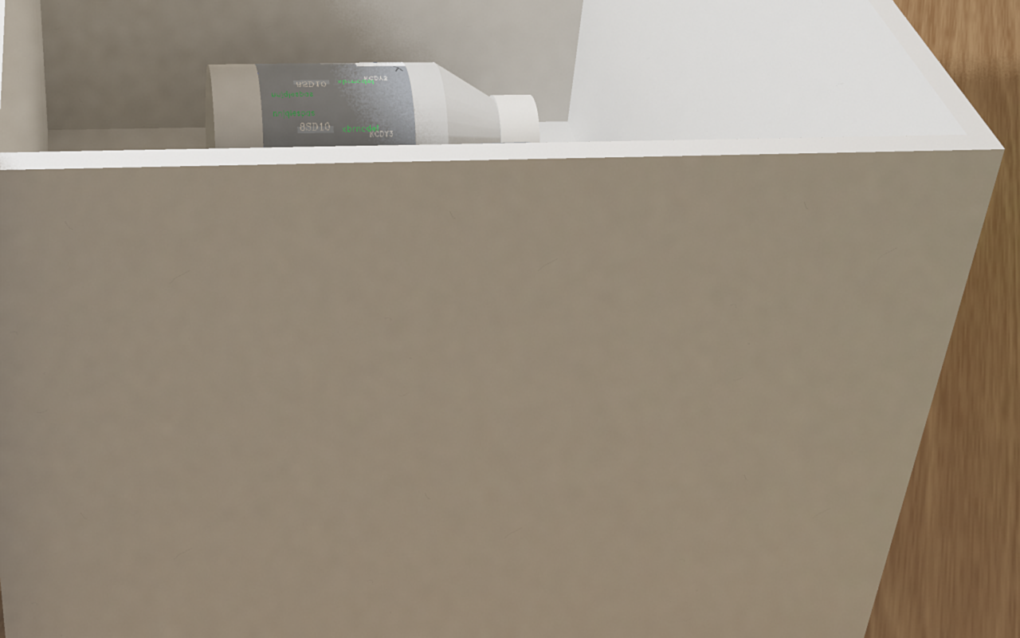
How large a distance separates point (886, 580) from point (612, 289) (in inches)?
7.21

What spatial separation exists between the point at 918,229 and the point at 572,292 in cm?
7.2

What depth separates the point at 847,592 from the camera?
446mm

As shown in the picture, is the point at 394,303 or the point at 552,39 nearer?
the point at 394,303

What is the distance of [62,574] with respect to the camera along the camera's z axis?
396 millimetres

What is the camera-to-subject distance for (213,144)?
23.68 inches

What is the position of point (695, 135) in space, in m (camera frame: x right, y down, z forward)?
(0.054, -0.054, 0.553)

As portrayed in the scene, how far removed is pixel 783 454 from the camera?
415 mm

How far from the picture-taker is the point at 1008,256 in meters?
0.662

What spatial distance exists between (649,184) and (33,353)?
0.123 m

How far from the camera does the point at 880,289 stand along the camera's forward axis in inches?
15.44

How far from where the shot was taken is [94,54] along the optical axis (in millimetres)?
650

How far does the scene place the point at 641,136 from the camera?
0.609 m

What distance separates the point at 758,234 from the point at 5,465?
0.515 feet

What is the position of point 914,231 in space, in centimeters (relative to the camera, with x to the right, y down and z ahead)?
(8.2, -1.8, 38.5)

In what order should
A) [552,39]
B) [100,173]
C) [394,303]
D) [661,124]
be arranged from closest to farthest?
[100,173], [394,303], [661,124], [552,39]

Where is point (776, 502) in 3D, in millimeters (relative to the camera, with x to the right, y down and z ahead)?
(60, 41, 424)

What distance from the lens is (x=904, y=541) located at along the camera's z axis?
536 mm

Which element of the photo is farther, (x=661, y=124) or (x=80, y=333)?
(x=661, y=124)

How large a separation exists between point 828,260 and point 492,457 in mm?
81

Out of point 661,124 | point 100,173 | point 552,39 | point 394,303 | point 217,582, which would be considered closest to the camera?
point 100,173

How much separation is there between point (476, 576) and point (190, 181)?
4.81 inches
